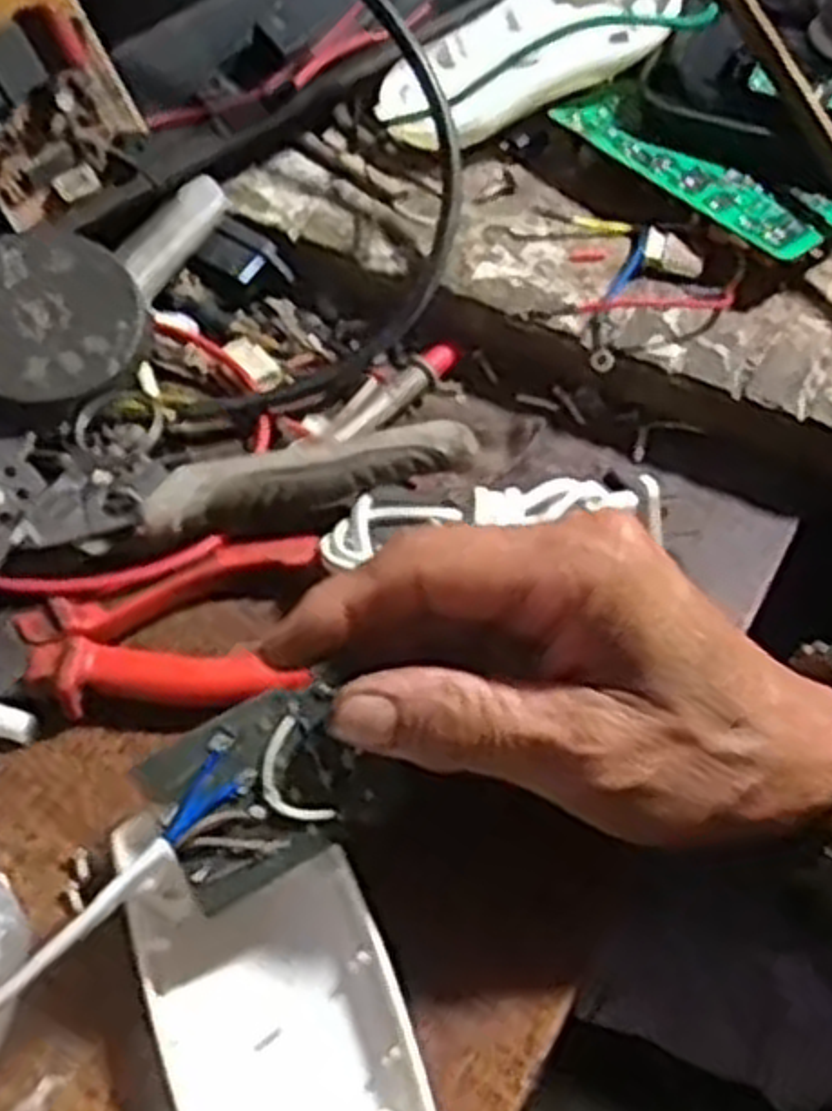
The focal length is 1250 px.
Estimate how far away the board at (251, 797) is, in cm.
29.5
